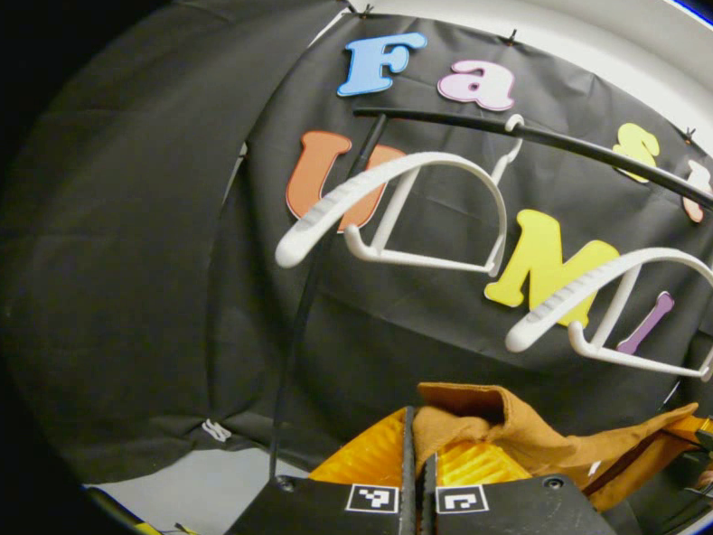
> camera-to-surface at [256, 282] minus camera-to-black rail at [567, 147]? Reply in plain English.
Relative to the camera, the surface at [256, 282] is deeper than the black rail at [567, 147] by 0.621 metres.
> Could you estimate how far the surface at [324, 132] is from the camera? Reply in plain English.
The surface at [324, 132] sits 0.702 metres from the camera.
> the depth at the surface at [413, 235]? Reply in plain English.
The range from the camera to the surface at [413, 235] is 0.684 metres.
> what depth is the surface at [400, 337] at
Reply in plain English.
The surface at [400, 337] has a depth from the camera of 0.714 metres.
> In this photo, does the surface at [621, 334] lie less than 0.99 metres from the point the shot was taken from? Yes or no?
Yes.
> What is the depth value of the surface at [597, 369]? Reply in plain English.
In this image, the depth of the surface at [597, 369] is roughly 0.579 metres.
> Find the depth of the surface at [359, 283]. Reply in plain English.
The image puts the surface at [359, 283] at a depth of 0.716 metres.
